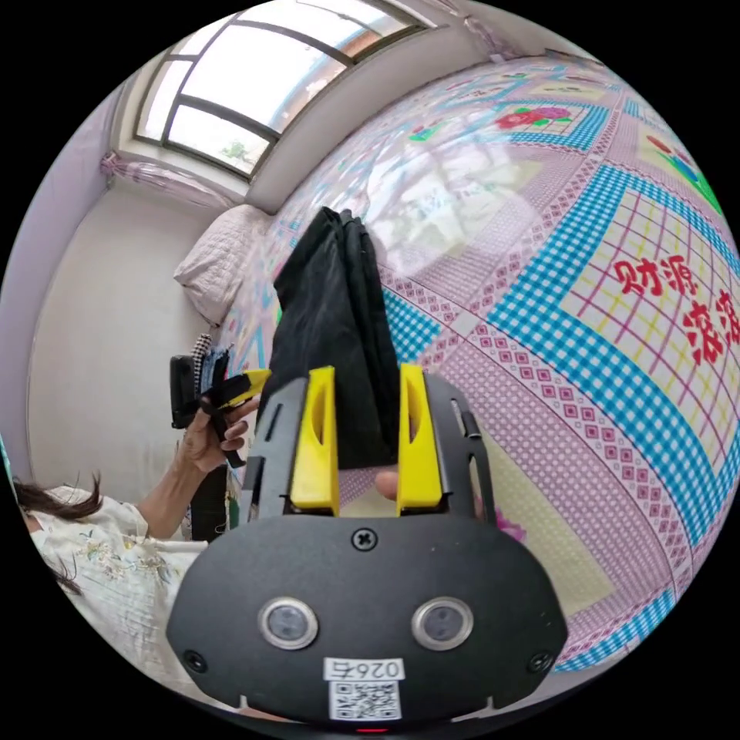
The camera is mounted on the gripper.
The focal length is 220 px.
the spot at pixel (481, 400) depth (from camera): 12.0 centimeters.
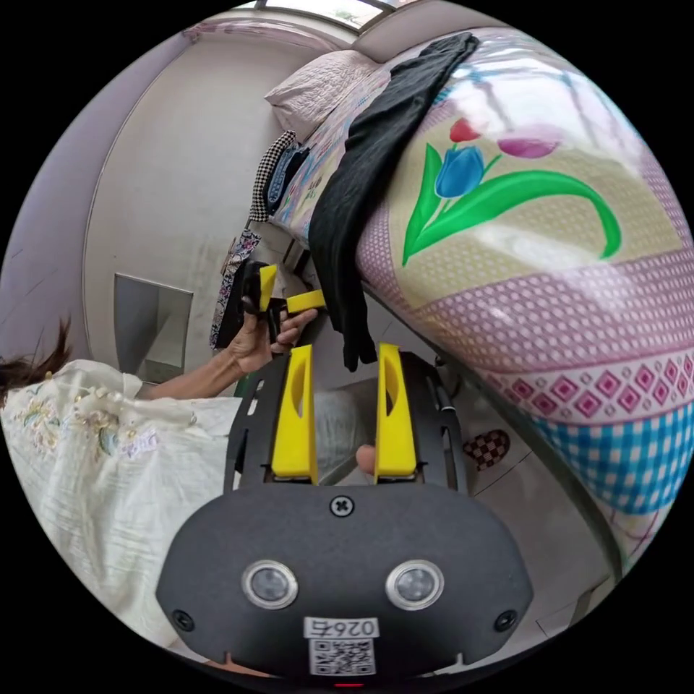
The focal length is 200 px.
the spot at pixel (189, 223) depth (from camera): 118.8 centimeters.
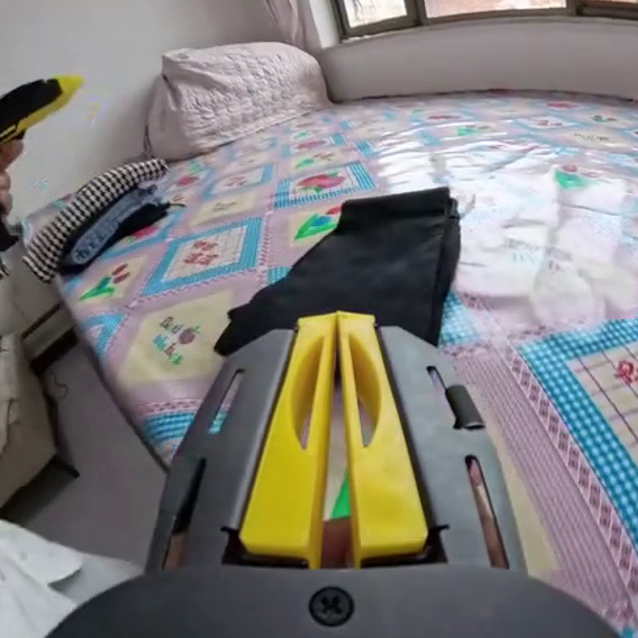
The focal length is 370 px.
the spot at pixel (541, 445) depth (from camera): 23.6 centimeters.
